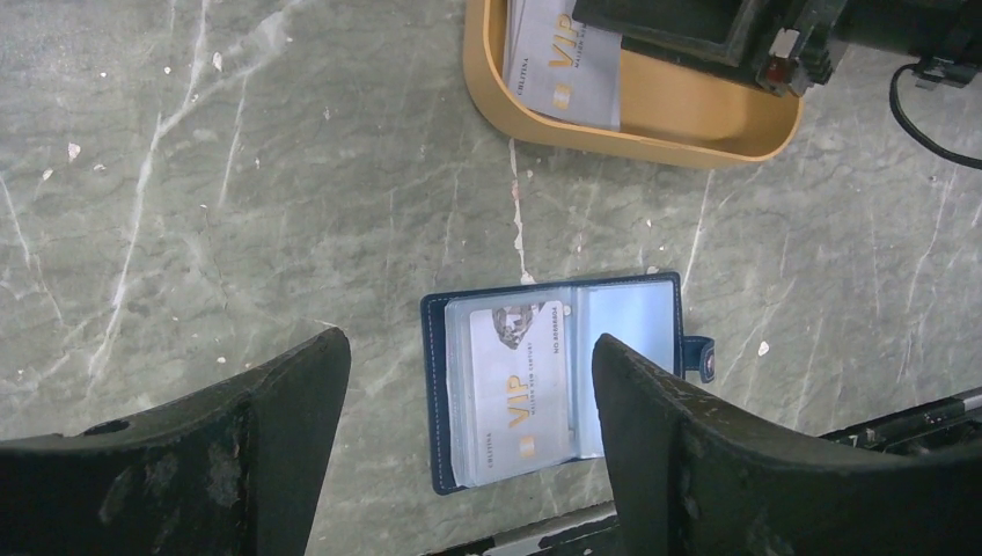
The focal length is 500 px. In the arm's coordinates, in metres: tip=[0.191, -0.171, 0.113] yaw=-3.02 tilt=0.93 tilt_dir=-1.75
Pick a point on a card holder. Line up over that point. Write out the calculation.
Card holder: at (510, 336)
Spot straight below the gripper: (396, 312)
Gap right in the picture: about 0.055 m
Gap up in the picture: about -0.012 m
Picture right, in the arm's axes = (cos(yaw), sin(yaw)) = (cos(-3.02), sin(-3.02)) = (-0.993, -0.121)
Picture up, in the arm's axes = (-sin(yaw), cos(yaw)) = (0.121, -0.993)
Move = gap right * picture right + gap up * picture up = 0.055 * (-0.993, -0.121) + (-0.012) * (0.121, -0.993) = (-0.056, 0.005) m
New position = tip + move = (0.191, -0.171) + (-0.056, 0.005) = (0.135, -0.166) m
Distance to move = sqrt((-0.056)^2 + 0.005^2) = 0.056 m
Already lined up (within 0.02 m)? 0.056 >= 0.02, so no
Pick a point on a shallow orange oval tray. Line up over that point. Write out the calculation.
Shallow orange oval tray: at (701, 122)
Spot straight below the gripper: (396, 312)
Gap right in the picture: about 0.181 m
Gap up in the picture: about 0.114 m
Picture right, in the arm's axes = (cos(yaw), sin(yaw)) = (cos(-3.02), sin(-3.02)) = (-0.993, -0.121)
Picture up, in the arm's axes = (-sin(yaw), cos(yaw)) = (0.121, -0.993)
Move = gap right * picture right + gap up * picture up = 0.181 * (-0.993, -0.121) + 0.114 * (0.121, -0.993) = (-0.166, -0.135) m
New position = tip + move = (0.191, -0.171) + (-0.166, -0.135) = (0.025, -0.306) m
Distance to move = sqrt((-0.166)^2 + (-0.135)^2) = 0.214 m
Already lined up (within 0.02 m)? 0.214 >= 0.02, so no
